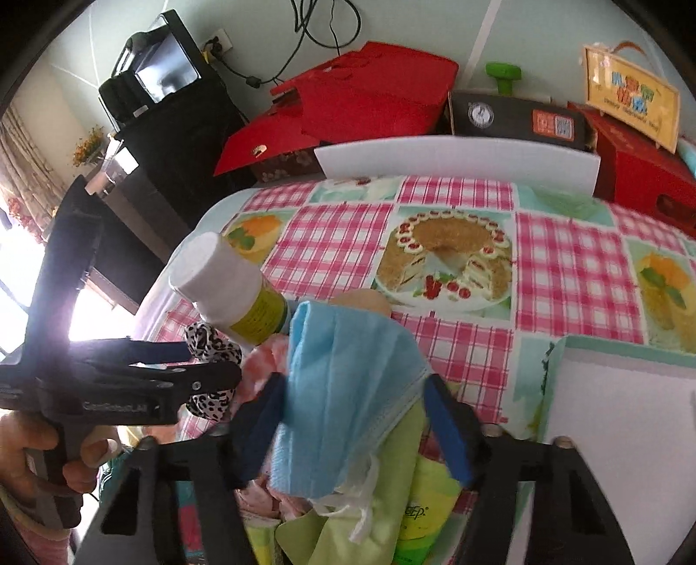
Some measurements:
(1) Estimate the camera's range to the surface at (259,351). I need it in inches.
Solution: Around 7.8 inches.
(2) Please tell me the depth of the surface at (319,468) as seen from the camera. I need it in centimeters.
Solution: Approximately 9.8 centimeters.
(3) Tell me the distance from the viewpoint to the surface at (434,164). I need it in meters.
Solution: 0.299 meters.
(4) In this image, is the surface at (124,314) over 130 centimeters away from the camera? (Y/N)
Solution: N
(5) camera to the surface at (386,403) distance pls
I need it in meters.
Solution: I'd say 0.116 meters.
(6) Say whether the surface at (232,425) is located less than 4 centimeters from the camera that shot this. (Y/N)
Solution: N
